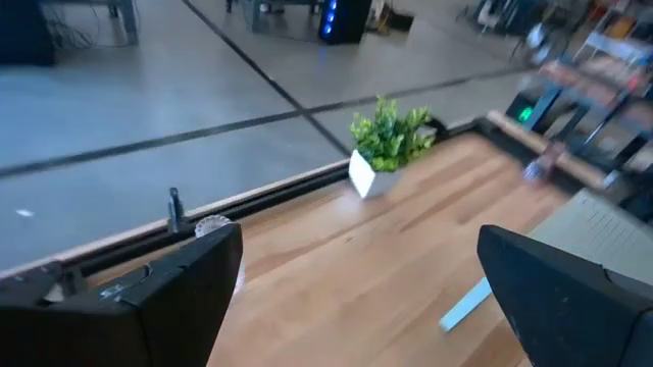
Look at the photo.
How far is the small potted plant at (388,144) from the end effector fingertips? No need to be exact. 40 centimeters
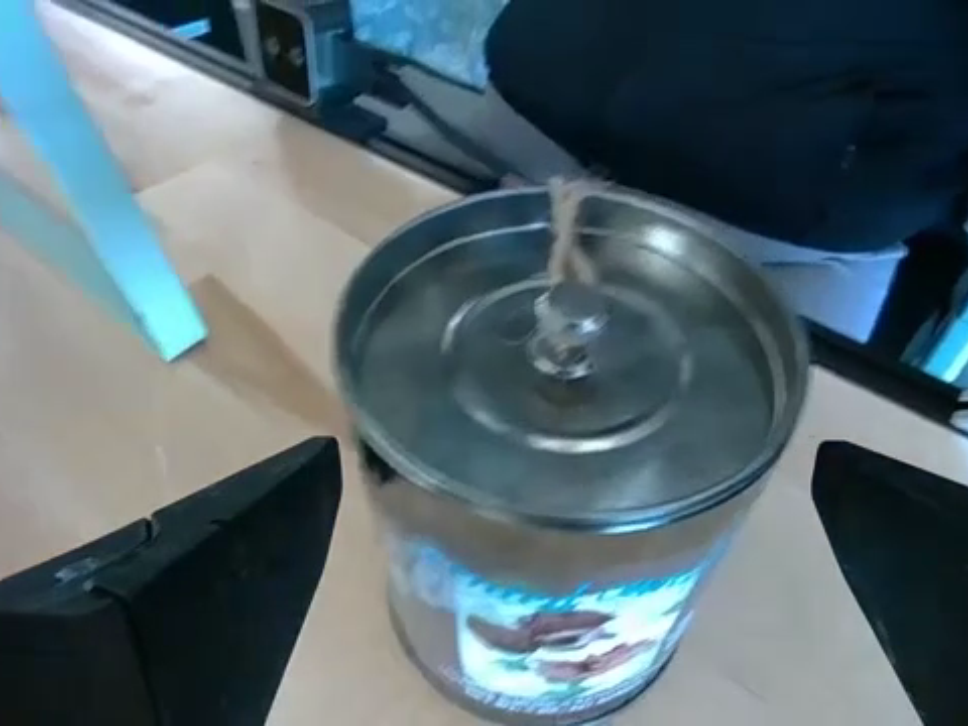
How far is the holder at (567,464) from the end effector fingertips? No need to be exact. 2 centimeters
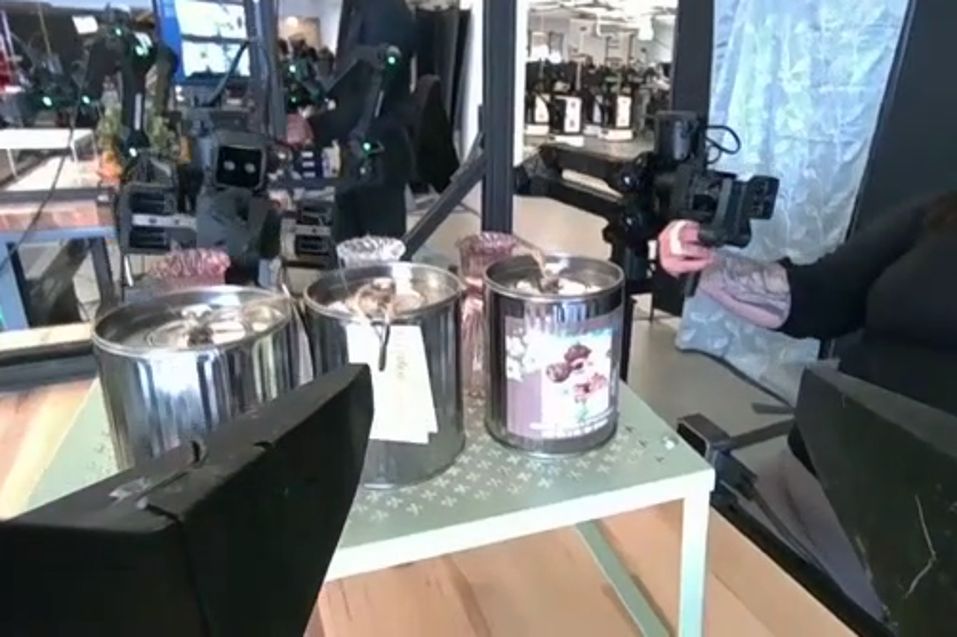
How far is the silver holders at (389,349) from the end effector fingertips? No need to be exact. 18 centimeters
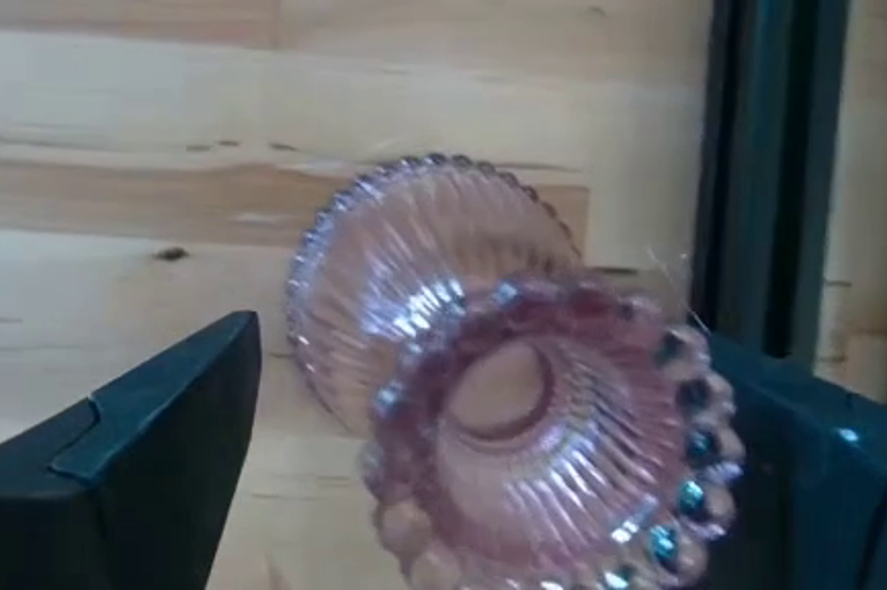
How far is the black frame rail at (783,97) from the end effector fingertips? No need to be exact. 9 centimeters
